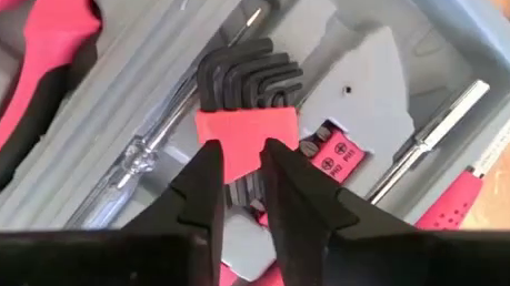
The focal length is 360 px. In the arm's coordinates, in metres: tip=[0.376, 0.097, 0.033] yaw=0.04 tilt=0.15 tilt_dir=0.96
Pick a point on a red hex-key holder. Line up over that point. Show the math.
Red hex-key holder: pixel (237, 136)
Going straight down, the gripper lands at: (239, 146)
Gap right in the picture ≈ -0.001 m
Gap up in the picture ≈ 0.004 m
Picture right, in the arm's axes = (cos(yaw), sin(yaw)) = (cos(0.04), sin(0.04)) = (0.999, 0.040)
Picture up, in the arm's axes = (-sin(yaw), cos(yaw)) = (-0.040, 0.999)
Move = gap right × picture right + gap up × picture up = -0.001 × (0.999, 0.040) + 0.004 × (-0.040, 0.999) = (-0.001, 0.004) m
Target = tip + move = (0.376, 0.097) + (-0.001, 0.004) = (0.375, 0.101) m
Length of the move = √((-0.001)² + 0.004²) = 0.004 m
Already lined up (within 0.02 m)? 0.004 < 0.02, so yes
